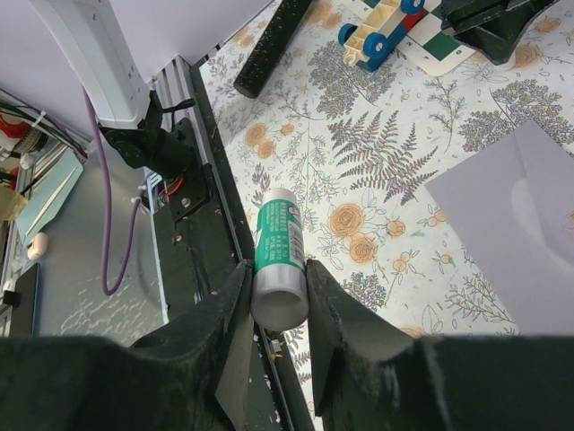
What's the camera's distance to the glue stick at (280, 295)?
Approximately 0.124 meters.

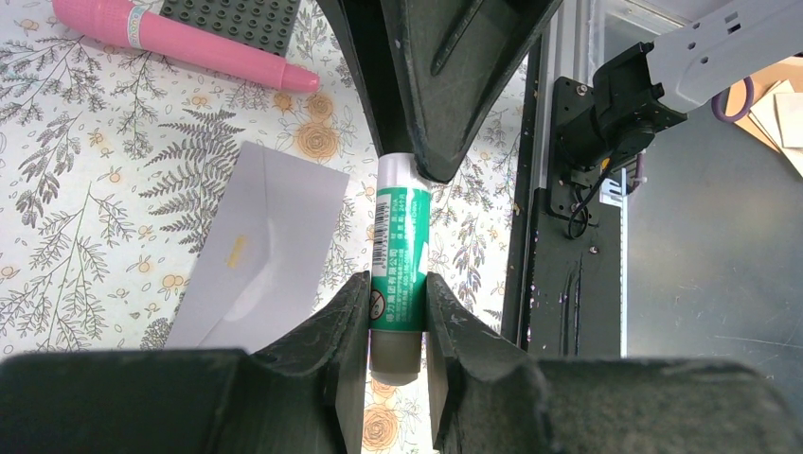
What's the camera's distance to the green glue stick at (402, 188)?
Approximately 0.137 meters.

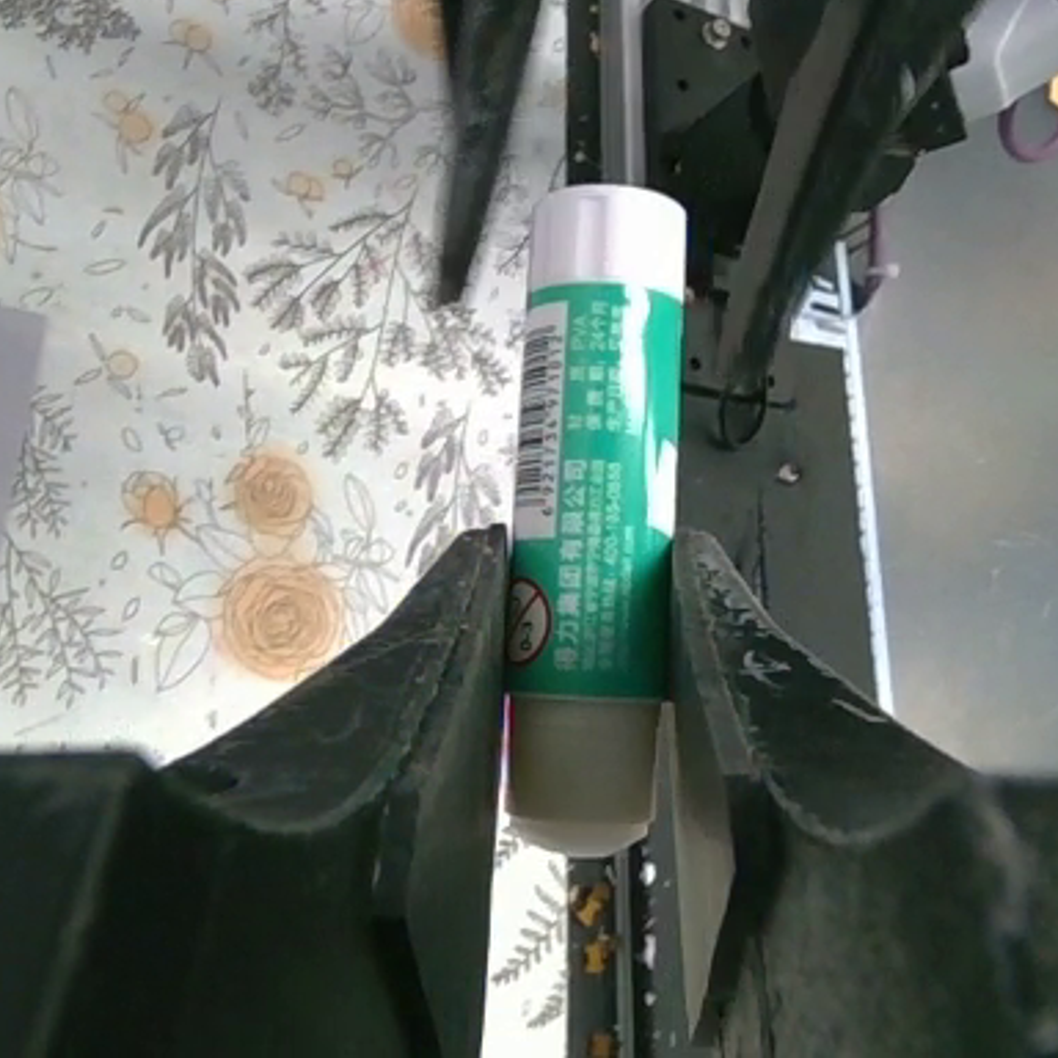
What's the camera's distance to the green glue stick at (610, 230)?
Approximately 0.138 meters.

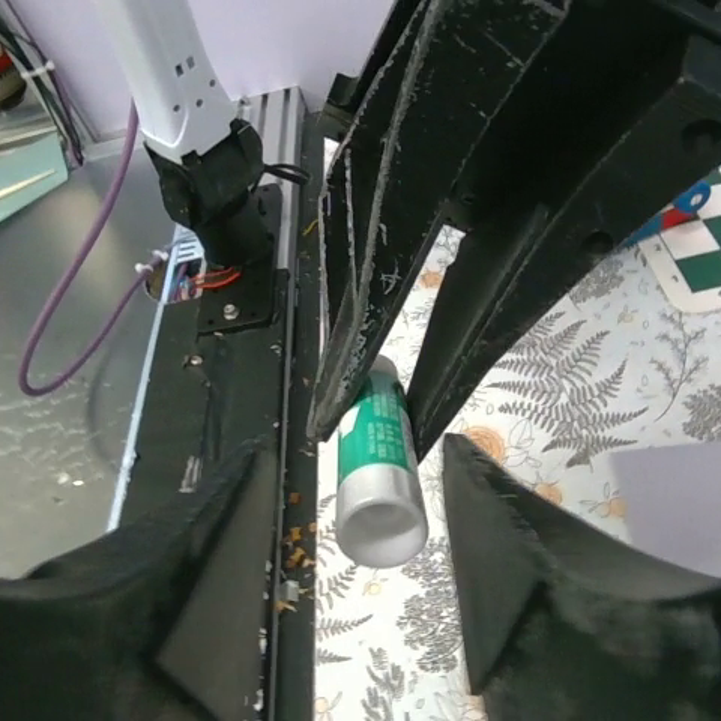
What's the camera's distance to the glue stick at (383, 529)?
Approximately 0.137 meters.

